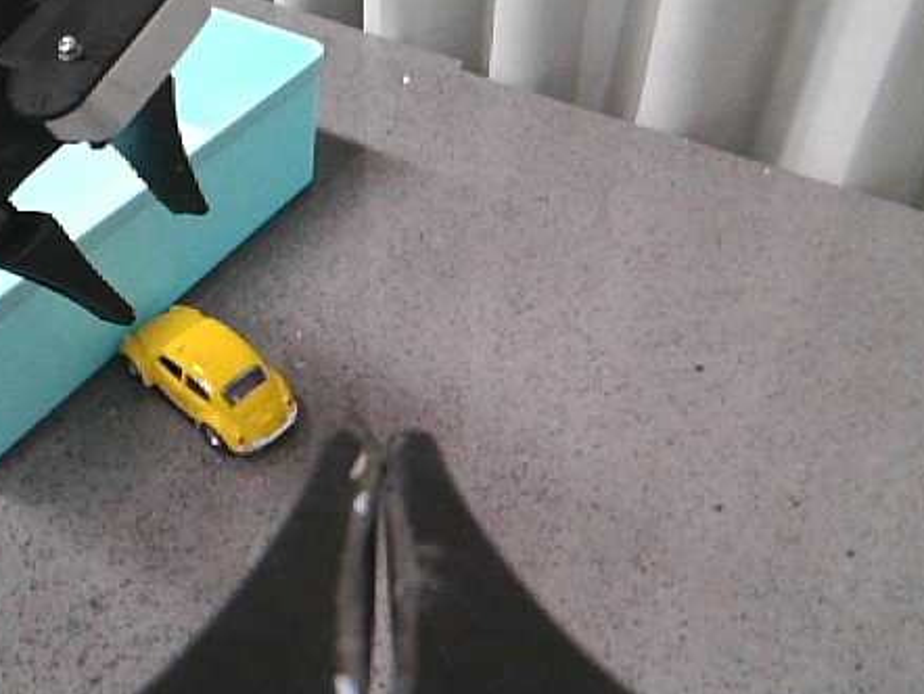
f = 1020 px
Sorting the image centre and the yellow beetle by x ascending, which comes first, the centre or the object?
the object
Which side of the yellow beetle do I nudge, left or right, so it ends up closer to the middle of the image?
left
